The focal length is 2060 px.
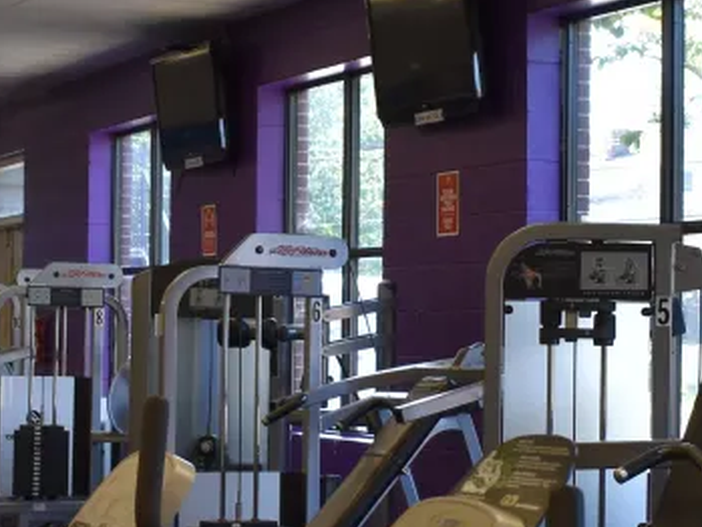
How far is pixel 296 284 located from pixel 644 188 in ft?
4.59

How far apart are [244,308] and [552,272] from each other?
3133mm

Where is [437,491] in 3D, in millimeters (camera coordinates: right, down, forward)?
(371, 976, 8783)

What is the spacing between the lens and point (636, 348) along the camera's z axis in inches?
257

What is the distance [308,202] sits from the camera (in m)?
10.8

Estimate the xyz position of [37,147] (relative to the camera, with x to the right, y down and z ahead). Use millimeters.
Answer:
(-2121, -780, 14170)

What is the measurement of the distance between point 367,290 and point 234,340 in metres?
2.29

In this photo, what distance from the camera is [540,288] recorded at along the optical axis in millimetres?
5078

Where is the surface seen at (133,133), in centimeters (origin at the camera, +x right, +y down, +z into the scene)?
(-136, -81, 1307)

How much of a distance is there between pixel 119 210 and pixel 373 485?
29.8 ft

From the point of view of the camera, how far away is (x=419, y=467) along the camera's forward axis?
871cm

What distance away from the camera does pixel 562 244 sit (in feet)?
16.5

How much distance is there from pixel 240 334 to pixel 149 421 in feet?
16.1

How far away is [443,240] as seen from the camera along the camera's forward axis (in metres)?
8.75

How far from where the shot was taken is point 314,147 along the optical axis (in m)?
10.8

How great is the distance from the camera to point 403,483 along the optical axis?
24.7 feet

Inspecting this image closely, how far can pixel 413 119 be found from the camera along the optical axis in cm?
873

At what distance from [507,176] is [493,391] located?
3.22 meters
